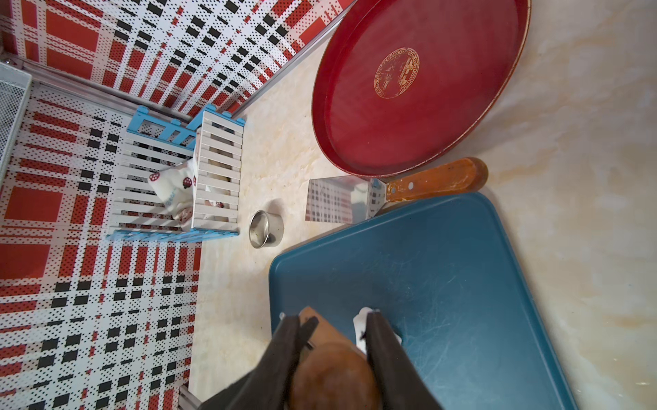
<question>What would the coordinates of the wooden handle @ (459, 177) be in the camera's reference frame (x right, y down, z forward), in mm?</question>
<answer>(100, -18, 176)</answer>
